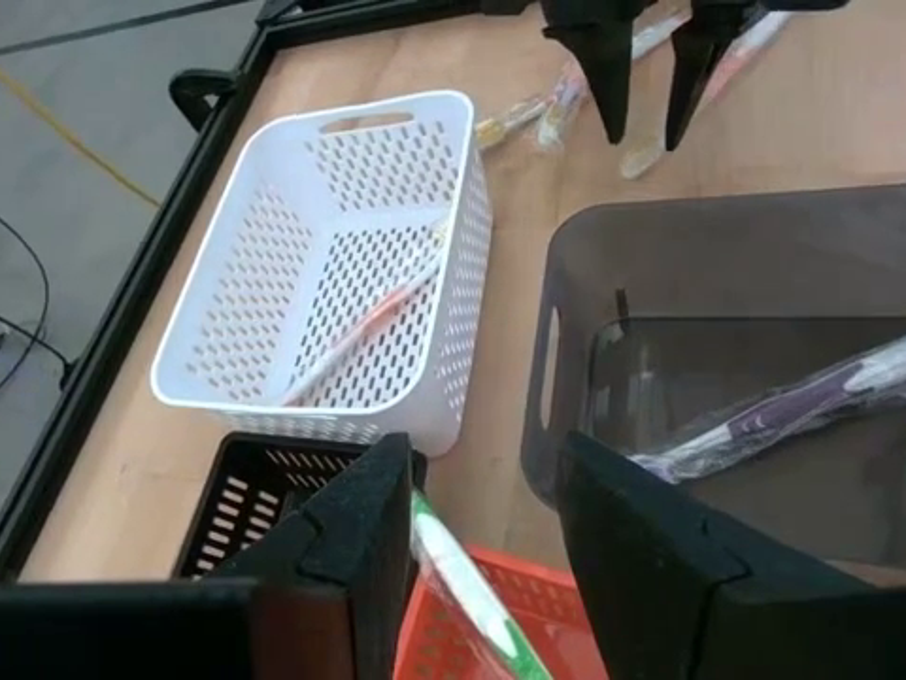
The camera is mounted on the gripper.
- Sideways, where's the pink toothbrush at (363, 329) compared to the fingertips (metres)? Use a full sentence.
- The horizontal offset in the image from the tool tip to the pink toothbrush at (363, 329) is 0.046 m to the left.
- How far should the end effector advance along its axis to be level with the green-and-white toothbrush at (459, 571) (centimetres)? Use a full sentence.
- Looking down the gripper's axis, the fingertips are behind the green-and-white toothbrush at (459, 571) by 9.2 cm.
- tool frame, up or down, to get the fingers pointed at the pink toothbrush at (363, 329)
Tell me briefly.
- Move the gripper down.
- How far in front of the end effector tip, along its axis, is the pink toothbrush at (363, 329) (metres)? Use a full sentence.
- Measured along the approach axis, the fingertips are short of the pink toothbrush at (363, 329) by 0.252 m.
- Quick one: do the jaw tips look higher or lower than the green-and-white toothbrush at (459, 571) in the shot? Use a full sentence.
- The jaw tips are higher in the shot.
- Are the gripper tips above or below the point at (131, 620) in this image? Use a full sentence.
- In the image, the gripper tips are above the point at (131, 620).
